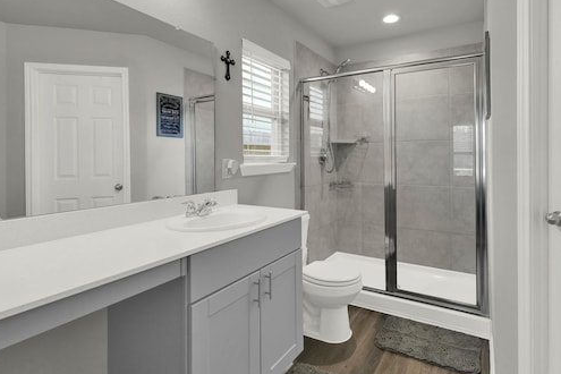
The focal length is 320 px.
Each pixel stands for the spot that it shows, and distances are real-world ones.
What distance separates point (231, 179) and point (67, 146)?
982 mm

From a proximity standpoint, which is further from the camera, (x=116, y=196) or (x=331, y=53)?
(x=331, y=53)

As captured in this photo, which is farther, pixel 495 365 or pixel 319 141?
pixel 319 141

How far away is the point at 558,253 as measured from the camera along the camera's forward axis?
4.21ft

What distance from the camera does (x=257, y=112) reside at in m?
2.45

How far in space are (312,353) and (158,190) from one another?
53.2 inches

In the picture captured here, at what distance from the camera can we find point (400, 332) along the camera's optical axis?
220 centimetres

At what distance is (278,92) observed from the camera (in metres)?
2.68

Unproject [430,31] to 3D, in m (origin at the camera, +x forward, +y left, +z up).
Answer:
(2.98, -1.48, 1.54)

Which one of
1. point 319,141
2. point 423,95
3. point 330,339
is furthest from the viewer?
point 319,141

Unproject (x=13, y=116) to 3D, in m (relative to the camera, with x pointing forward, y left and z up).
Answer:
(1.26, 0.97, 0.26)

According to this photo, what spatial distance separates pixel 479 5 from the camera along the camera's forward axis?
8.08 feet

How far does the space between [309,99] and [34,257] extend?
240cm

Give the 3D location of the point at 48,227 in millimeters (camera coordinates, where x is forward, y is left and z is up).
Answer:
(1349, 893, -151)

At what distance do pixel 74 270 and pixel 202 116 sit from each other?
118 centimetres

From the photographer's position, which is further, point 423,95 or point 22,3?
point 423,95

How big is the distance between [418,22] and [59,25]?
9.09ft

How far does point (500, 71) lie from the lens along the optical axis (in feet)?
4.78

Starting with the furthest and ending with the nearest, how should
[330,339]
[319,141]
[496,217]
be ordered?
1. [319,141]
2. [330,339]
3. [496,217]

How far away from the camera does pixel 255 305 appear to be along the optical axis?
4.90 ft

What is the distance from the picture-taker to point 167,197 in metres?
1.77

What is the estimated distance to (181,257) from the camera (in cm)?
116

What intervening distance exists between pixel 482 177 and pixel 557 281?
1134 millimetres
